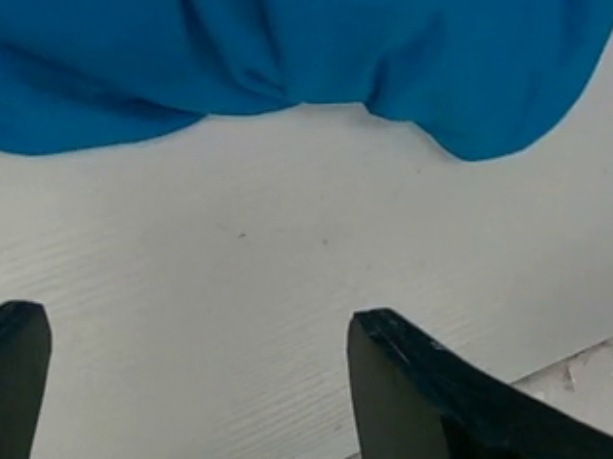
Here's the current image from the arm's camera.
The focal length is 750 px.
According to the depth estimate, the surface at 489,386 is 4.0 inches from the camera.
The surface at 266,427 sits 12.6 inches from the camera.
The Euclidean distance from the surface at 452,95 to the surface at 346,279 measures 3.7 inches.
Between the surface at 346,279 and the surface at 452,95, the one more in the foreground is the surface at 452,95.
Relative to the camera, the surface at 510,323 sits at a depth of 14.1 inches.
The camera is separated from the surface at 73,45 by 8.1 inches.
